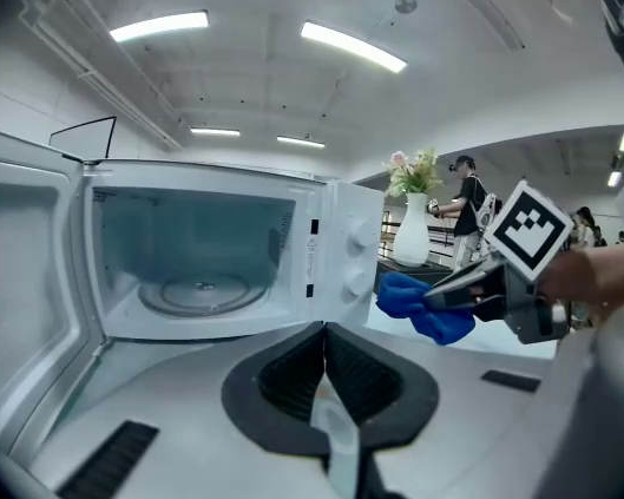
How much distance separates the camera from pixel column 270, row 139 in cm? 495
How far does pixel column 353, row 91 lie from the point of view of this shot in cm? 285
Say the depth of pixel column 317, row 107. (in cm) 364
